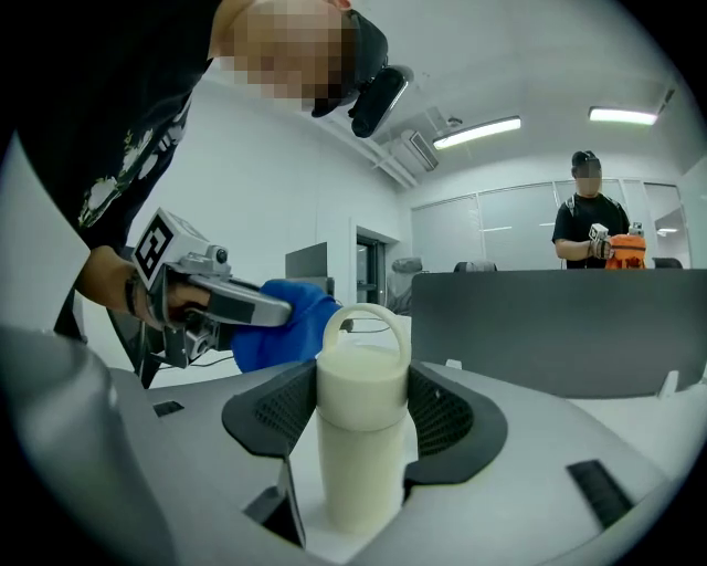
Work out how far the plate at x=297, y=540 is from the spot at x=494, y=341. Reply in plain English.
I'd need a view that shows the plate, and this one doesn't.

Locate the drink container with one point.
x=359, y=409

Determine whether the spot at x=294, y=154 is positioned at a distance of less than 12 feet from the camera. (Y/N)
Y

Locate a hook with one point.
I can't see the hook here.

Using depth, how far is the spot at x=366, y=223 from the spot at x=421, y=251? Reply in plain English.
Roughly 3.6 feet.

